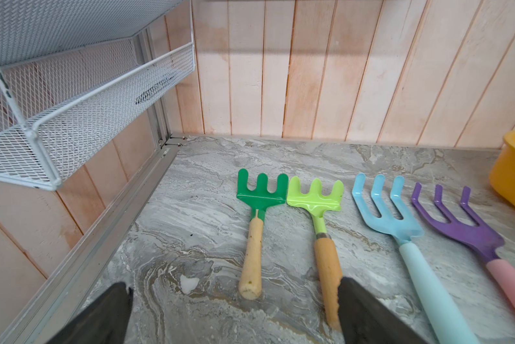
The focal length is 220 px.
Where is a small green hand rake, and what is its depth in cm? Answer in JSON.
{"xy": [258, 197], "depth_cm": 31.5}
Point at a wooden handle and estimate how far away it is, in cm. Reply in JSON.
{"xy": [327, 261], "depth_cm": 22.3}
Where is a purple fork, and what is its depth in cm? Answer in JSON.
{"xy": [478, 237], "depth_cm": 25.3}
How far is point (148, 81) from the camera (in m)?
0.282
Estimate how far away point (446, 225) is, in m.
0.268
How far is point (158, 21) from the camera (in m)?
0.419
